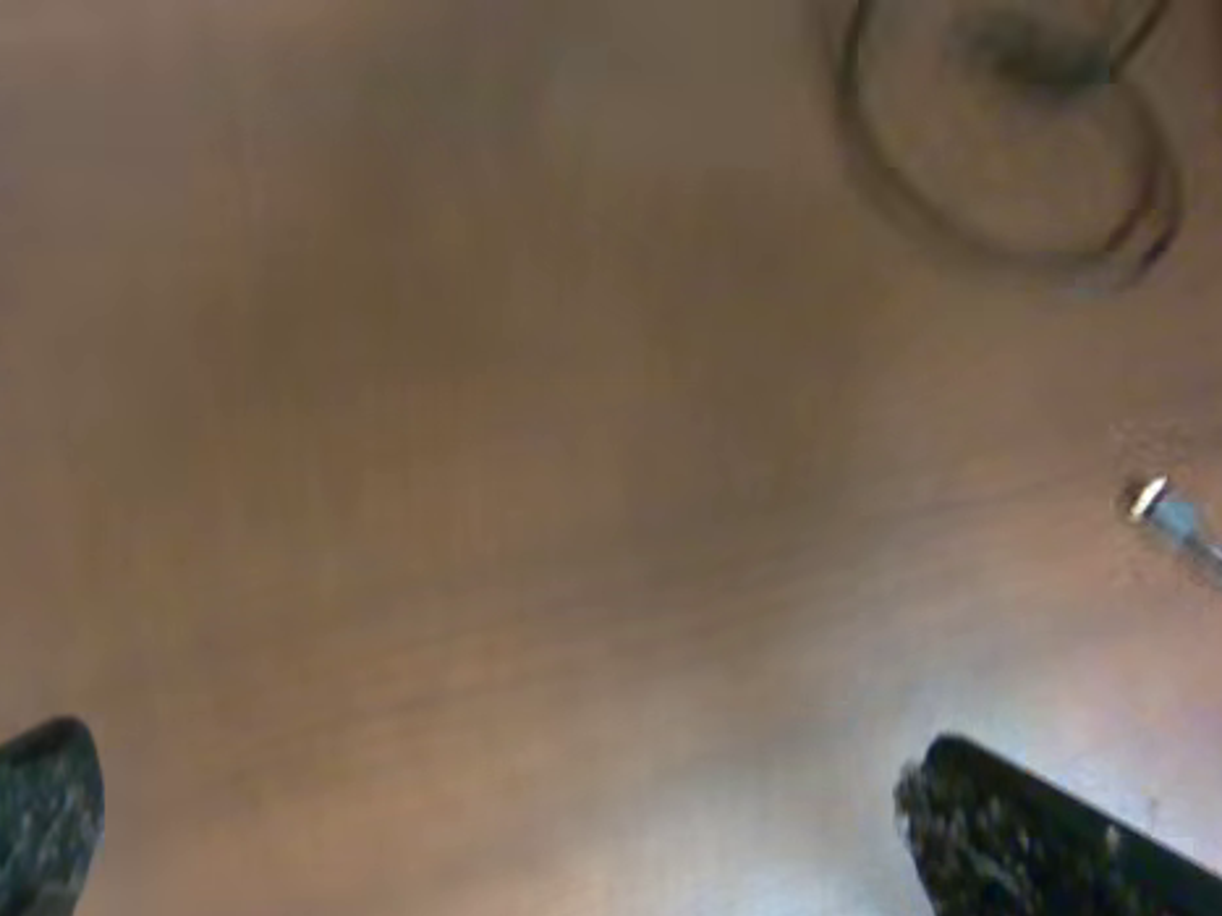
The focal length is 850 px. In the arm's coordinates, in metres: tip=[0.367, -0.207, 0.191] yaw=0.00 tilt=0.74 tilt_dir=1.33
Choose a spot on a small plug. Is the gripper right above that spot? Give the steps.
Small plug: pixel (1152, 498)
Going straight down, the gripper lands at: (391, 719)
Error right in the image ~ 0.337 m
Error up in the image ~ 0.096 m
Image right, in the arm's axes = (cos(yaw), sin(yaw)) = (cos(0.00), sin(0.00)) = (1.000, 0.000)
Image up, in the arm's axes = (-sin(yaw), cos(yaw)) = (0.000, 1.000)
Move = error right * image right + error up * image up = 0.337 * (1.000, 0.000) + 0.096 * (0.000, 1.000) = (0.337, 0.096) m
New position = tip + move = (0.367, -0.207) + (0.337, 0.096) = (0.704, -0.111) m
Length of the move = sqrt(0.337**2 + 0.096**2) = 0.350 m
Lined up (within 0.02 m)? 0.350 >= 0.02, so no
